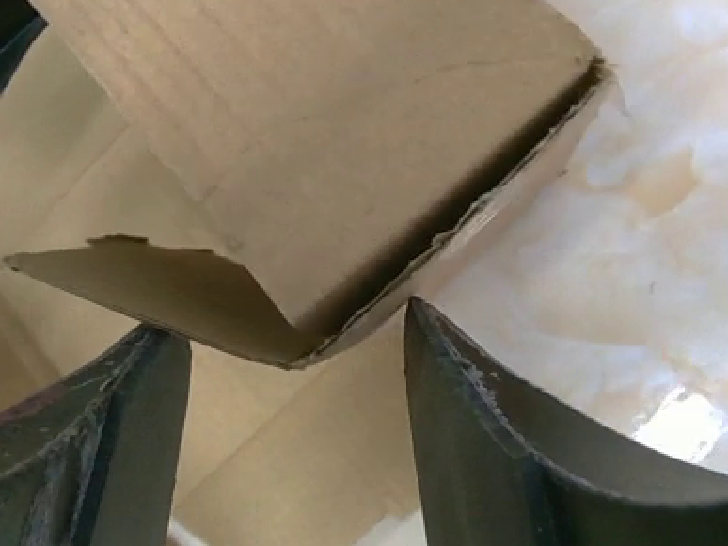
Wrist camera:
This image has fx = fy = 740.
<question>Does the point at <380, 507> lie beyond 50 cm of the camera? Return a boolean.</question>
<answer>False</answer>
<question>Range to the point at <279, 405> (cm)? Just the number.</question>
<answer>22.5</answer>
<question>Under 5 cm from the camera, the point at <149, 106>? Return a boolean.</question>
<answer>False</answer>
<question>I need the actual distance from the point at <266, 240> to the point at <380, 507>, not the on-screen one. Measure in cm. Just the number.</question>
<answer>13.2</answer>
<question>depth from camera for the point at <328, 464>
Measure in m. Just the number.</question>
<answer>0.222</answer>
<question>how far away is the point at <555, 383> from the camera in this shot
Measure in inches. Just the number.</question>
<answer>8.2</answer>
